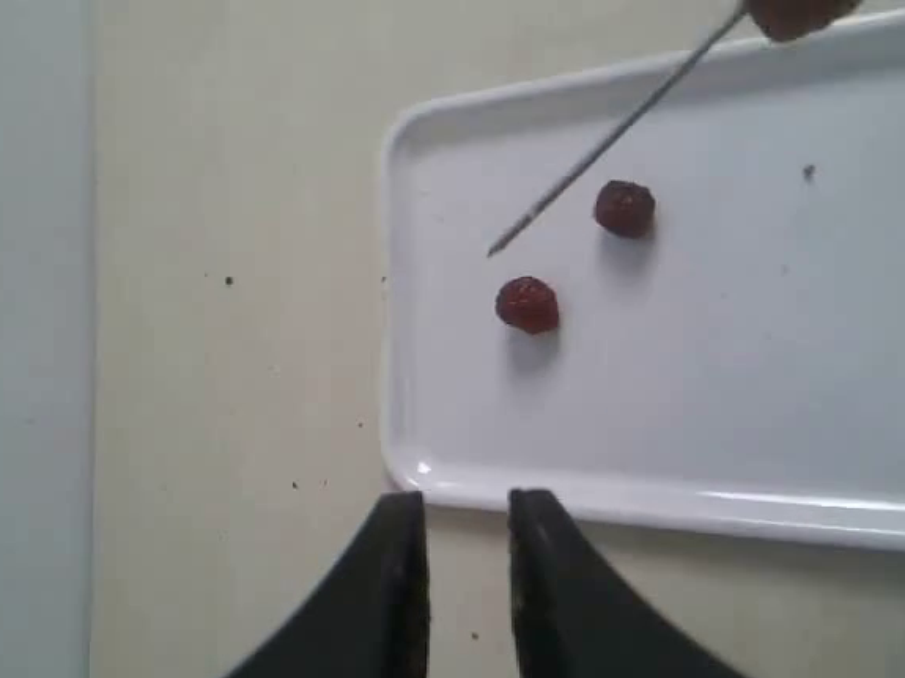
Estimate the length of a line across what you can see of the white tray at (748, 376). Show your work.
Physical size ≈ 19.7 cm
Edge pixels: (671, 55), (671, 526)
Apparent size = 526 - 55 = 471 px
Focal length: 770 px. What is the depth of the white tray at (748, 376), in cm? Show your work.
Distance = focal length * physical size / apparent size = 770 * 19.7 / 471 = 32.2 cm
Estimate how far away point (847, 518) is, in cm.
29.6
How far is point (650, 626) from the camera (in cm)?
7.8
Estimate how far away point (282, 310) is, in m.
0.421
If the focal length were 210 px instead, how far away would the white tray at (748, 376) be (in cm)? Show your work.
Distance = focal length * physical size / apparent size = 210 * 19.7 / 471 = 8.8 cm
